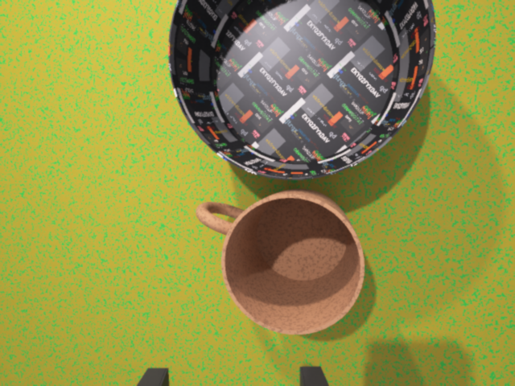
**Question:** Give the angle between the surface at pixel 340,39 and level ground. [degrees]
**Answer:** about 0 degrees

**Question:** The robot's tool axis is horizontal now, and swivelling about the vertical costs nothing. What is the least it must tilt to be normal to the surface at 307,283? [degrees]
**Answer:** about 5 degrees

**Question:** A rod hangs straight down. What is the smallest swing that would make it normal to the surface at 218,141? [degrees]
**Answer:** about 82 degrees

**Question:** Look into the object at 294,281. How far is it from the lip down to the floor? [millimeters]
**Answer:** about 100 millimetres

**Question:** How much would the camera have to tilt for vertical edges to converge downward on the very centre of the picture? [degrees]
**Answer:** about 12 degrees

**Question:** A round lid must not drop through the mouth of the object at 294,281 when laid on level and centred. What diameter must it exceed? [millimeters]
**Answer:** about 90 millimetres

